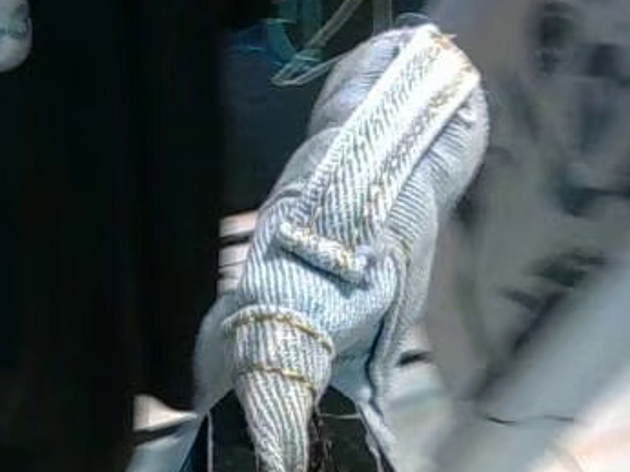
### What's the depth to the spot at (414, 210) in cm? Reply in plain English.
The camera is 11.3 centimetres from the spot at (414, 210).

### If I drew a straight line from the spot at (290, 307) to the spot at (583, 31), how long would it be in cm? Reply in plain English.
Around 38.8 centimetres.

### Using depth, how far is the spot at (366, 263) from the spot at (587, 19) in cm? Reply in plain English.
About 37.4 centimetres, straight-line.

